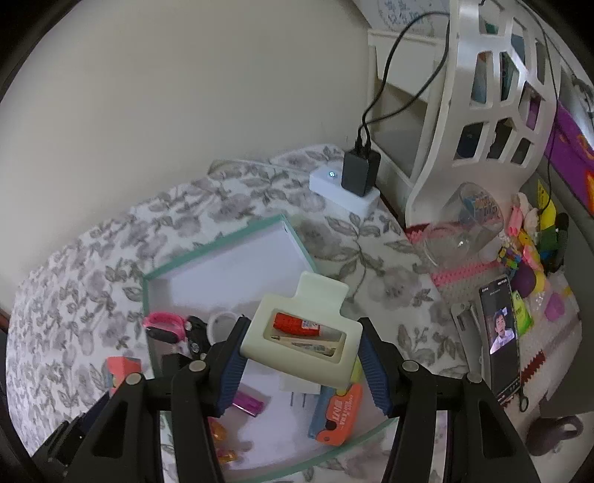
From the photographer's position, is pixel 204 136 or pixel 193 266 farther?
pixel 204 136

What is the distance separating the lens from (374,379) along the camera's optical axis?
8.2 centimetres

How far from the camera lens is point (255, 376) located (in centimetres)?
22.7

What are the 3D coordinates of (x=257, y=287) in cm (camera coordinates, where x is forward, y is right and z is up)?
(28.8, -5.5, -3.2)

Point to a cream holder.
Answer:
(308,334)

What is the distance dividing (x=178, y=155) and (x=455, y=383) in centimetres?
54.8

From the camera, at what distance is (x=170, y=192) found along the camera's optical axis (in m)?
0.421

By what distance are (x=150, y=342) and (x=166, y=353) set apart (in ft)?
0.084

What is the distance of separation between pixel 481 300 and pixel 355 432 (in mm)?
197

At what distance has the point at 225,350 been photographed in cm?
8.7

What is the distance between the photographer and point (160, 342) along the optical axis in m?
0.248

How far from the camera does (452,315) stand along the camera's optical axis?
25.0 cm

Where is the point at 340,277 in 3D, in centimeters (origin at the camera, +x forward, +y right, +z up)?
(29.1, 5.0, -2.0)

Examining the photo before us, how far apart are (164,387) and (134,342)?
10.83 inches

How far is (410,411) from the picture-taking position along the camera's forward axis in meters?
0.053

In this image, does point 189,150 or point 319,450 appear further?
point 189,150

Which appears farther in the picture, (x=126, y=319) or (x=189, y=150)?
(x=189, y=150)

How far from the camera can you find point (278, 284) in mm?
288

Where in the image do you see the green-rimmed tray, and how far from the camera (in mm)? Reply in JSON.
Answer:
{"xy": [223, 242], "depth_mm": 306}
